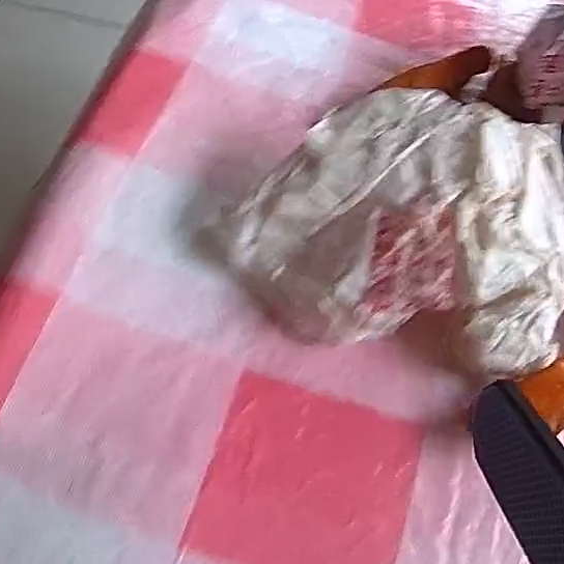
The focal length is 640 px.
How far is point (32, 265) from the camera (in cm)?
18.8
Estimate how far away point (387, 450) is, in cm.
16.7
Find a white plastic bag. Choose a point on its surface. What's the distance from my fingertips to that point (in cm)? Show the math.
Where the fingertips would meet: pixel (217, 376), depth ~ 13.1 cm
White plastic bag: pixel (416, 202), depth ~ 17.1 cm
Ahead = object depth - fingertip depth = 17.1 - 13.1 = 4.0 cm
Right of the fingertips ~ 5.5 cm
Down from the fingertips ~ -3.7 cm
Distance = sqrt(ahead**2 + right**2 + down**2) = sqrt(4.0**2 + 5.5**2 + (-3.7)**2) = 7.7 cm
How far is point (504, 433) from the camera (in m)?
0.098
